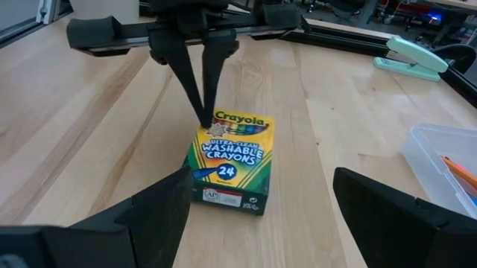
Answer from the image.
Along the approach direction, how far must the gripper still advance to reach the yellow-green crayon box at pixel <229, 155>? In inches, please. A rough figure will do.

3 inches

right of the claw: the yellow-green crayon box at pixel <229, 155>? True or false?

false

